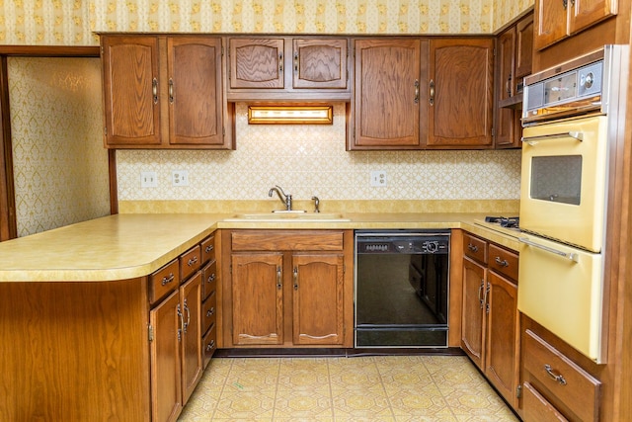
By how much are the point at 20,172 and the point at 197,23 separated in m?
1.76

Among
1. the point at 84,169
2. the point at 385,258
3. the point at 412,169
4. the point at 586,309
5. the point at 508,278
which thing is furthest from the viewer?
the point at 84,169

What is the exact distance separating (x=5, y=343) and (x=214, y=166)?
1998mm

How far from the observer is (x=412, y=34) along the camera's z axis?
318 centimetres

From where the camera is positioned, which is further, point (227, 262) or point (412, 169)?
point (412, 169)

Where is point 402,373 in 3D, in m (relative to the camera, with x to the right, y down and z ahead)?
(0.51, 0.96, 2.84)

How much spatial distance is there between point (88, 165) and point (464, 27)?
10.8 feet

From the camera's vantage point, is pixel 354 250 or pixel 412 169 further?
pixel 412 169

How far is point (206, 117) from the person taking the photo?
317cm

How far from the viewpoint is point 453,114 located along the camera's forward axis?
3.21m

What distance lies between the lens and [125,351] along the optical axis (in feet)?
5.74

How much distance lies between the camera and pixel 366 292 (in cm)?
301

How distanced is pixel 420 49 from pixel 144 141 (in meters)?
1.92

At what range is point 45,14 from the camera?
11.0 ft

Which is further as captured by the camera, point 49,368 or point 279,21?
point 279,21

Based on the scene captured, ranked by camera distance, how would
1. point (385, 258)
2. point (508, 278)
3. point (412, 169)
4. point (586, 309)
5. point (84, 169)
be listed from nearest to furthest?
point (586, 309) < point (508, 278) < point (385, 258) < point (412, 169) < point (84, 169)

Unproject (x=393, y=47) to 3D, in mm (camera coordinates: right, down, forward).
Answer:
(513, -1078, 3182)

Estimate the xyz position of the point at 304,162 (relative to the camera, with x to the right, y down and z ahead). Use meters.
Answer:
(-0.08, -0.36, 3.55)

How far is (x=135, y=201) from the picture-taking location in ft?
11.6

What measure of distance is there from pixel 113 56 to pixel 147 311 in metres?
2.06

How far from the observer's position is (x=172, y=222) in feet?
9.66

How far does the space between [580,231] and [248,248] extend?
6.29ft

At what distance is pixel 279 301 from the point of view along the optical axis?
301cm
